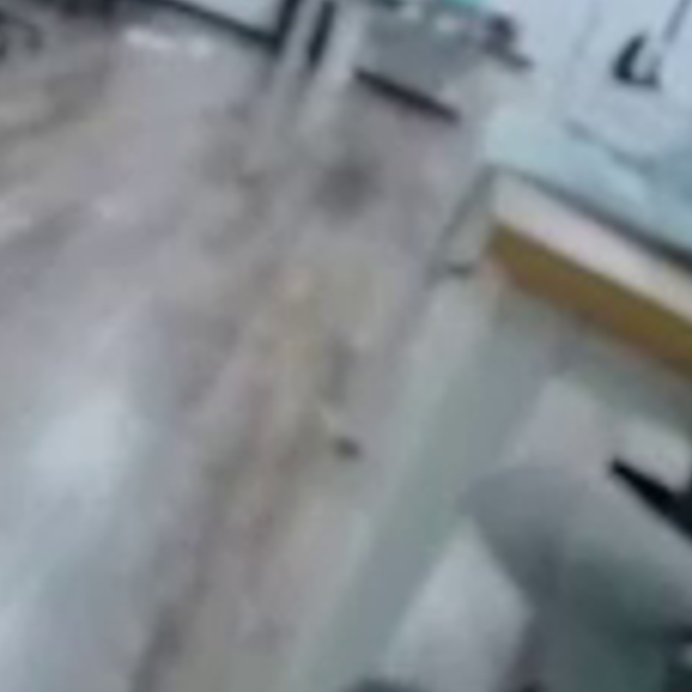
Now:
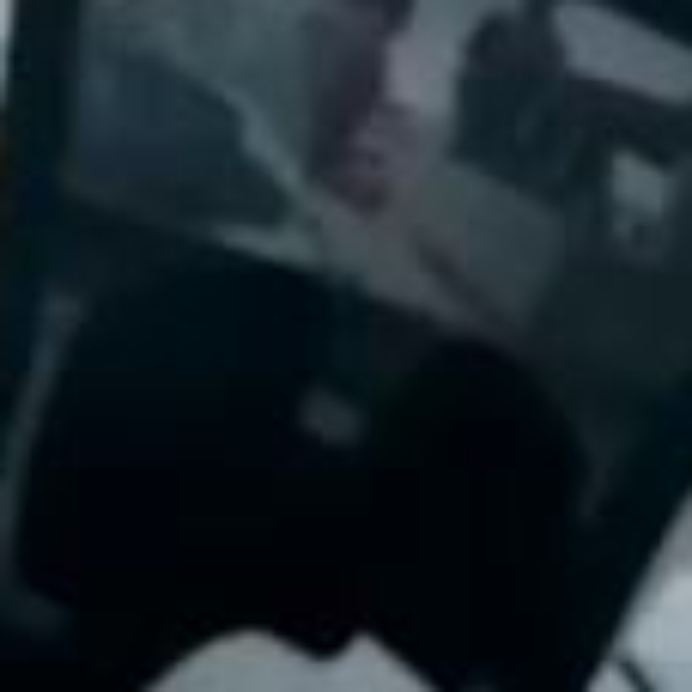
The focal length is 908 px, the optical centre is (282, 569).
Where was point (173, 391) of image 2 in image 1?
out of view
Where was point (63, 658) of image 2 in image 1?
out of view
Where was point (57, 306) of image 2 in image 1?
out of view
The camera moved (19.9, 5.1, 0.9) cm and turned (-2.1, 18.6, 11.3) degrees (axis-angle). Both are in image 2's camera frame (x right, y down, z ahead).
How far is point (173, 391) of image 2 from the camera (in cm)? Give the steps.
Match in image 1: out of view, so can't triangulate
Depth by eye ~ 47.5 cm
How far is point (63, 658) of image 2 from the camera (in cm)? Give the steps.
Match in image 1: out of view, so can't triangulate
Depth by eye ~ 53.6 cm
